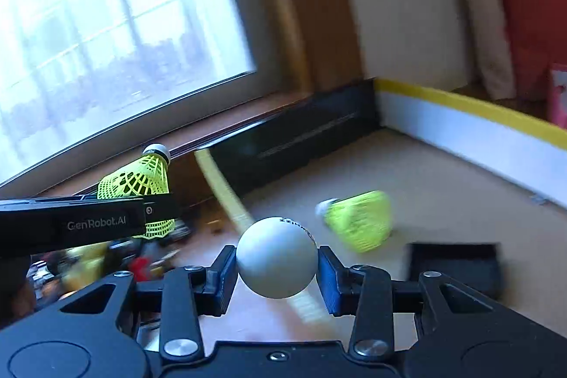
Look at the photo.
| the white table tennis ball at (276, 251) width | 1.2 in. |
